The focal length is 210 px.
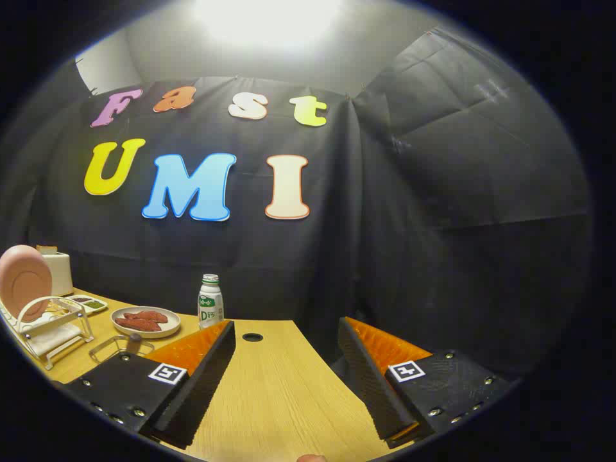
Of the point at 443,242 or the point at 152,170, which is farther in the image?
the point at 152,170

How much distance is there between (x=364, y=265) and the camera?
832 mm

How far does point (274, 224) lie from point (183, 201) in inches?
14.41

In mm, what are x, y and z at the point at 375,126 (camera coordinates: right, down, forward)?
(323, -561, 841)

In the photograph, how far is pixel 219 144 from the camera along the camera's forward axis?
2.486 ft

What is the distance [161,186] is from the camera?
0.661 meters

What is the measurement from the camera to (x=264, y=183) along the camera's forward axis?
2.607 ft

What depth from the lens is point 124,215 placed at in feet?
1.928

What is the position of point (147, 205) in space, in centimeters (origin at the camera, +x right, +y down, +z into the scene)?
(-60.8, -12.4, 63.1)

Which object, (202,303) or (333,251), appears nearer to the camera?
(202,303)

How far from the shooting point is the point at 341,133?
935 millimetres

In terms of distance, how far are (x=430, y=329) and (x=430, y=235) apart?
1.086 ft

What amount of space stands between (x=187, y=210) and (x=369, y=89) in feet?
3.724

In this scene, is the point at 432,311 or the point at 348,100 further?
the point at 348,100

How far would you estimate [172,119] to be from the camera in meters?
0.697

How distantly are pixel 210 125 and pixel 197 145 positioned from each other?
137 millimetres

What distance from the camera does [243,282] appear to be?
2.307 ft
